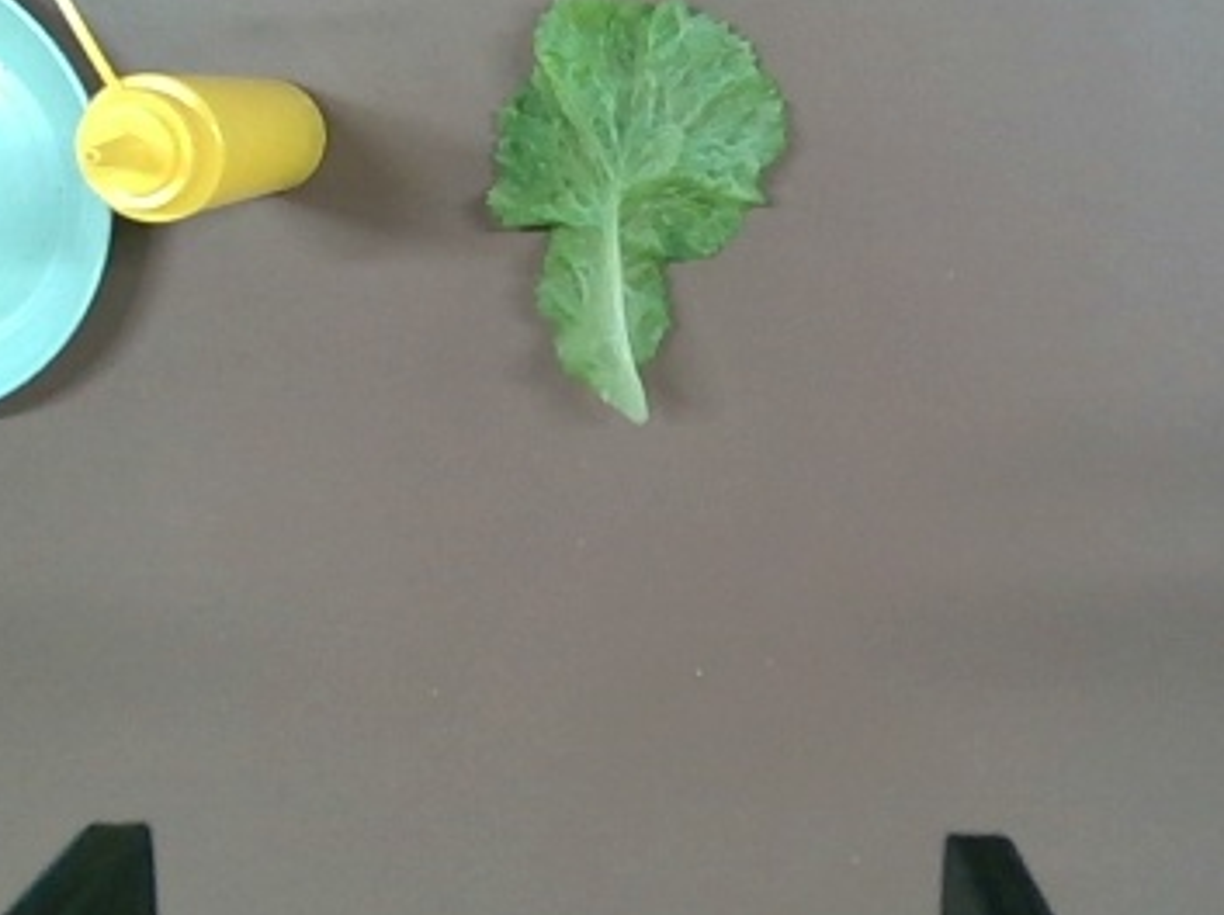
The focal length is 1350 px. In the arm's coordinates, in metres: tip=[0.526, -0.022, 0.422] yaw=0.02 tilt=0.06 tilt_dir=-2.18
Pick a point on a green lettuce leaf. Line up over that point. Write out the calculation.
Green lettuce leaf: at (636, 164)
Where the gripper would land: (648, 360)
Gap right in the image: about -0.003 m
Gap up in the image: about 0.082 m
Image right, in the arm's axes = (cos(yaw), sin(yaw)) = (cos(0.02), sin(0.02)) = (1.000, 0.020)
Image up, in the arm's axes = (-sin(yaw), cos(yaw)) = (-0.020, 1.000)
Move = gap right * image right + gap up * image up = -0.003 * (1.000, 0.020) + 0.082 * (-0.020, 1.000) = (-0.005, 0.082) m
New position = tip + move = (0.526, -0.022) + (-0.005, 0.082) = (0.521, 0.060) m
Length of the move = sqrt((-0.005)^2 + 0.082^2) = 0.082 m
Lined up to begin with (within 0.02 m)? 0.082 >= 0.02, so no
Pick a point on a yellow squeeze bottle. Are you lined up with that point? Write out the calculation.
Yellow squeeze bottle: at (206, 140)
Where the gripper would land: (648, 360)
Gap right in the image: about -0.136 m
Gap up in the image: about 0.093 m
Image right, in the arm's axes = (cos(yaw), sin(yaw)) = (cos(0.02), sin(0.02)) = (1.000, 0.020)
Image up, in the arm's axes = (-sin(yaw), cos(yaw)) = (-0.020, 1.000)
Move = gap right * image right + gap up * image up = -0.136 * (1.000, 0.020) + 0.093 * (-0.020, 1.000) = (-0.138, 0.090) m
New position = tip + move = (0.526, -0.022) + (-0.138, 0.090) = (0.388, 0.068) m
Length of the move = sqrt((-0.138)^2 + 0.090^2) = 0.165 m
Lined up (within 0.02 m)? 0.165 >= 0.02, so no
